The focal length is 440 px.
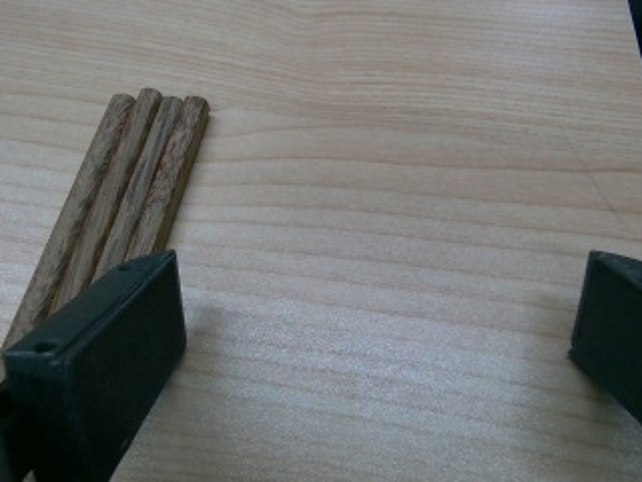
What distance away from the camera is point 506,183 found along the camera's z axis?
0.12m

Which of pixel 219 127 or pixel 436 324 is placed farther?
pixel 219 127

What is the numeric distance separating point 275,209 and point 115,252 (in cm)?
4.0

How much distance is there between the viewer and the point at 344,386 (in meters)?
0.09

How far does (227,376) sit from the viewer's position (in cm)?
9.6

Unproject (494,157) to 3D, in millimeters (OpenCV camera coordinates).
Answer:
(49, -24, 121)

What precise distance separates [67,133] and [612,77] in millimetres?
169

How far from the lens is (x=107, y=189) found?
0.374 feet

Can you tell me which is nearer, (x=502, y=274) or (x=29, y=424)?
(x=29, y=424)

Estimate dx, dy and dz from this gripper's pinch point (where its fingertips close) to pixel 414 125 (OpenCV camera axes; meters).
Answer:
(0.014, -0.041, 0.016)

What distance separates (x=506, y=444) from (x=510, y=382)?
0.042ft

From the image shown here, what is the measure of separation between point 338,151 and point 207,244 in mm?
44

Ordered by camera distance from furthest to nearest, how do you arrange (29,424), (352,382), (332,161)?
1. (332,161)
2. (352,382)
3. (29,424)

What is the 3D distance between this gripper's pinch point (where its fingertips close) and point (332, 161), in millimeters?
32

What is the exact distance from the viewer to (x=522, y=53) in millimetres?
140

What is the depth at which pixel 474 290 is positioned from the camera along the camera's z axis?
103mm

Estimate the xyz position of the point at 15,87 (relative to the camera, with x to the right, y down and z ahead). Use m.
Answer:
(-0.097, -0.049, 0.142)

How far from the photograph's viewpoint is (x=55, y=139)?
131 mm

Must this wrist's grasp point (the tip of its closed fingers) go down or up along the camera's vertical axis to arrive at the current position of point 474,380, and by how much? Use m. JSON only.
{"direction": "down", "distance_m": 0.024}

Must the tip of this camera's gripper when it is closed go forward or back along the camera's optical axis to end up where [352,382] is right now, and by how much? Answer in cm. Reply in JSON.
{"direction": "back", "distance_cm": 1.7}

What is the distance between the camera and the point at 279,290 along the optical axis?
0.10 m

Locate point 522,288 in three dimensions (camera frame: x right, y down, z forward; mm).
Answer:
(49, 11, 102)

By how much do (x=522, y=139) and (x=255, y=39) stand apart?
0.304 ft

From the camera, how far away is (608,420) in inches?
3.46

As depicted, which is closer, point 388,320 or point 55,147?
point 388,320

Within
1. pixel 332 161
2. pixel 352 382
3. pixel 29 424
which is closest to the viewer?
pixel 29 424

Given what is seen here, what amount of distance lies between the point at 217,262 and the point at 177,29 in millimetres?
92
